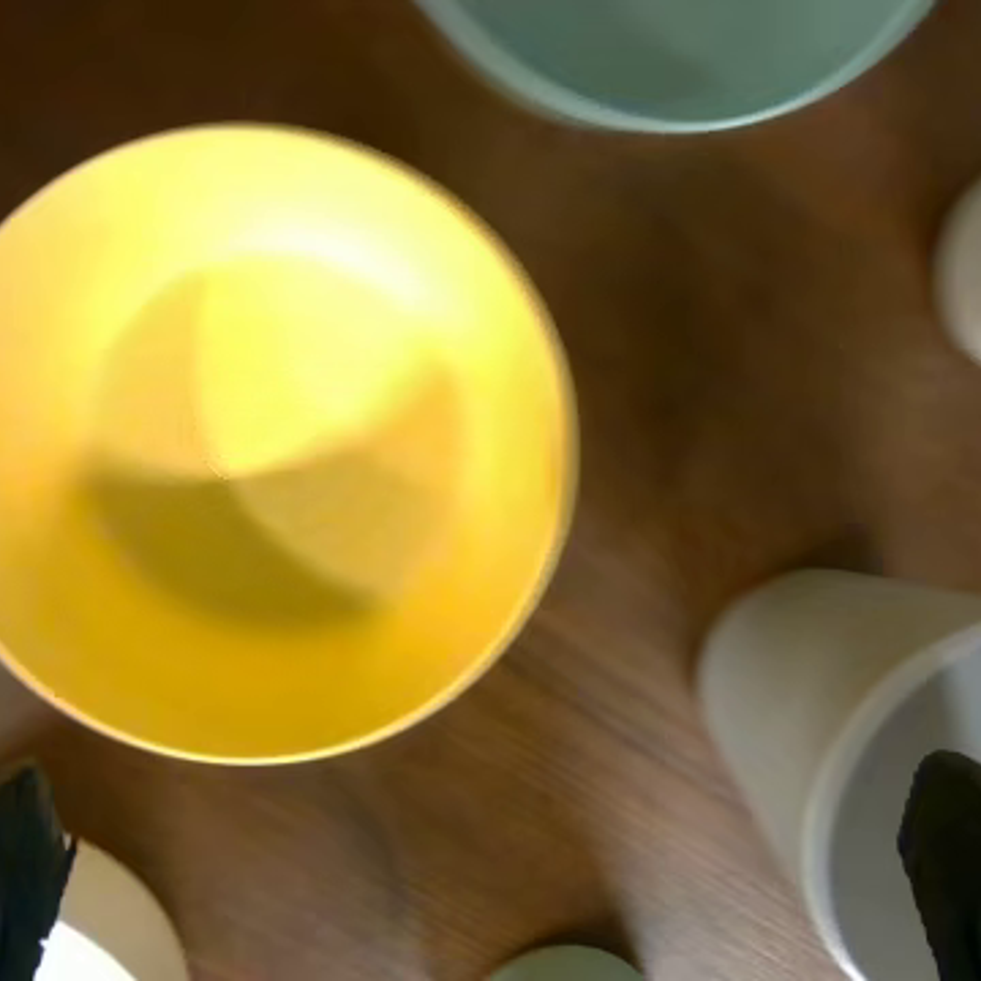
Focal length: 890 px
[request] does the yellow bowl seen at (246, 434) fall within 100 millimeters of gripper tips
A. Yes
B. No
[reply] B.
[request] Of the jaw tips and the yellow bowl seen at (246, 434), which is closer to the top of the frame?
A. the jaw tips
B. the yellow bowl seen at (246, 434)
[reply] B.
